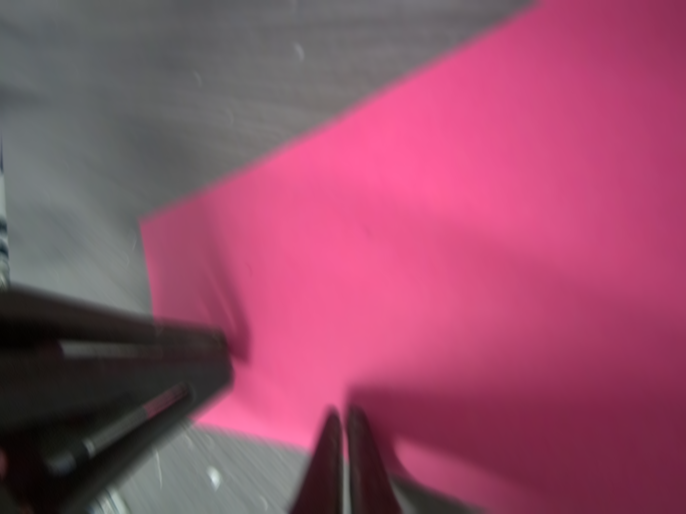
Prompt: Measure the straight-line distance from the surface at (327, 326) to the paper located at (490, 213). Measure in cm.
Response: Looks like 6.1 centimeters.

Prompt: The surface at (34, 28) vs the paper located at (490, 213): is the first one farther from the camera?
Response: yes

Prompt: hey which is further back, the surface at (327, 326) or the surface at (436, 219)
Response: I think the surface at (327, 326).

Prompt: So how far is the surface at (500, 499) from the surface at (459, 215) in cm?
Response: ~7.0 centimeters

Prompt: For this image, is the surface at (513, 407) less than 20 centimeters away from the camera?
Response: yes

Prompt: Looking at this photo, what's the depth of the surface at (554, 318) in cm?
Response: 6.4 centimeters.

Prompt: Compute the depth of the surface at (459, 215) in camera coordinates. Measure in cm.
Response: I'd say 7.2 centimeters.

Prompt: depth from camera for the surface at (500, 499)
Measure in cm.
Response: 7.3 centimeters from the camera.

